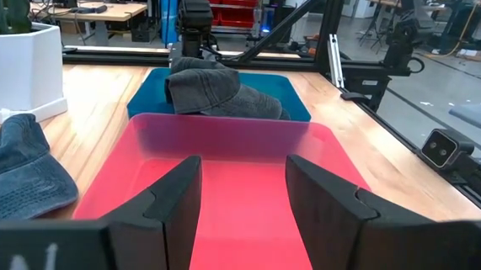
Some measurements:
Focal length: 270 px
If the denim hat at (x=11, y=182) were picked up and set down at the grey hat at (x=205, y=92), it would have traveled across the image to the right.
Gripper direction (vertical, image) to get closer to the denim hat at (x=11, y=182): down.
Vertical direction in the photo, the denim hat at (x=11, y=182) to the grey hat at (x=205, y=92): up.
